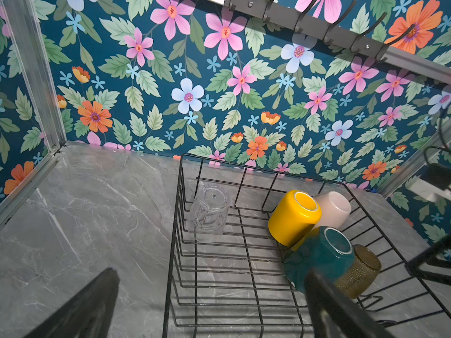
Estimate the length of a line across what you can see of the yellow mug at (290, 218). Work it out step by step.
Real span ~ 11.8 cm
Opposite edges: (274, 238), (311, 196)
Apparent span = sqrt((311 - 274)**2 + (238 - 196)**2) = 56 px
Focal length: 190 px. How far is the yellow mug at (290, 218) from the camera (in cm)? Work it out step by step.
Distance from the camera = focal length * real span / apparent span = 190 * 11.8 / 56 = 40.0 cm
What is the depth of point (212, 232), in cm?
38.2
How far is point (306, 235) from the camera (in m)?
0.357
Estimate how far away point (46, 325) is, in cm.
6.2
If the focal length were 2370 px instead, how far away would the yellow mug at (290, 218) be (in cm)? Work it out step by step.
Distance from the camera = focal length * real span / apparent span = 2370 * 11.8 / 56 = 499.4 cm
